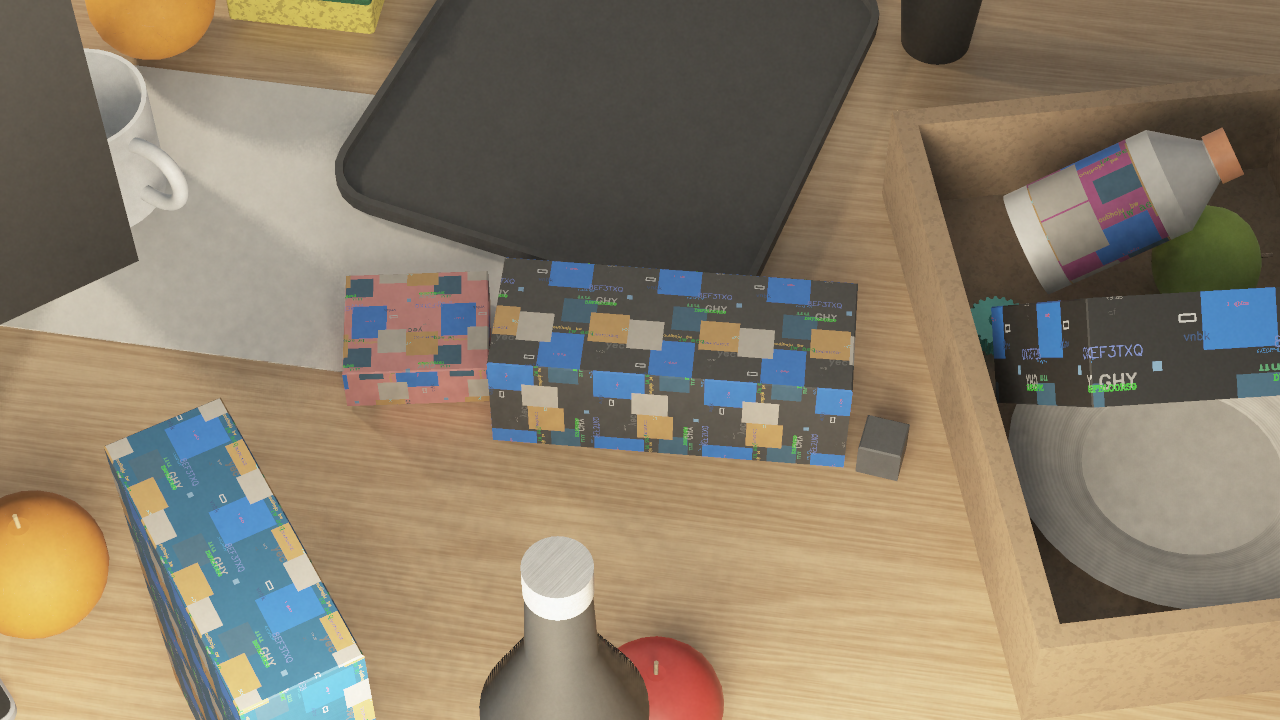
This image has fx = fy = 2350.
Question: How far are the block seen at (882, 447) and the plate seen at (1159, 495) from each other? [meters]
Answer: about 0.16 m

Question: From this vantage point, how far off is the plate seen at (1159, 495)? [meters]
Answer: about 1.33 m

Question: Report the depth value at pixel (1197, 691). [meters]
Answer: about 1.25 m

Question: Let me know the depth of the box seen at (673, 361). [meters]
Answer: about 1.31 m

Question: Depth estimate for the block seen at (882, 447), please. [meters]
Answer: about 1.33 m

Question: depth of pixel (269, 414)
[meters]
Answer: about 1.38 m

